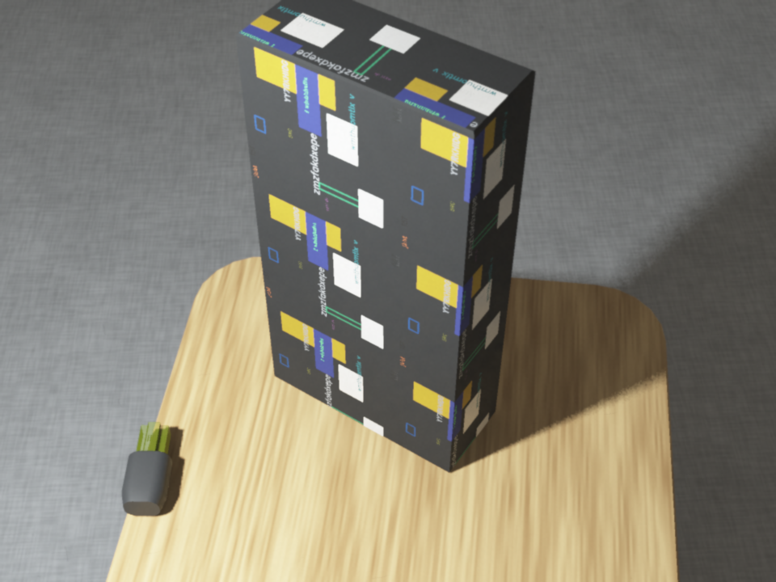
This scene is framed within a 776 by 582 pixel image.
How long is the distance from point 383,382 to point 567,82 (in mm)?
591

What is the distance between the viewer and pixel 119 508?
2.305 ft

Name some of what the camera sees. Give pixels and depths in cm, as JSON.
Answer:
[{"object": "plug", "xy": [148, 472], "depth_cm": 46.1}]

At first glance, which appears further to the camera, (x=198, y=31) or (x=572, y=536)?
(x=198, y=31)

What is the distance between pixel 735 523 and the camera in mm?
697

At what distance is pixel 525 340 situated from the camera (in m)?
0.525

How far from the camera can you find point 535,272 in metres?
0.838

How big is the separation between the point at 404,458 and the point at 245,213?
0.433m

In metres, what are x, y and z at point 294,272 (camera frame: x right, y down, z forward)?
(-0.036, -0.007, 0.447)

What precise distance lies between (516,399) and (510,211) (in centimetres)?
12.7

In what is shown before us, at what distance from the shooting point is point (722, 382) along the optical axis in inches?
30.29

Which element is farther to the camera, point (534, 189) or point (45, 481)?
point (534, 189)

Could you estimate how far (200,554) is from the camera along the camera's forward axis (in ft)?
1.478

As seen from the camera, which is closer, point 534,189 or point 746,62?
point 534,189

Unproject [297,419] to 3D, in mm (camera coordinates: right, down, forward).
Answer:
(-39, 55, 495)

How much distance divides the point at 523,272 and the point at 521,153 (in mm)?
456

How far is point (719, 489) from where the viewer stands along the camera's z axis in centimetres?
71.3

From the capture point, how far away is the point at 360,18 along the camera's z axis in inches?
15.06
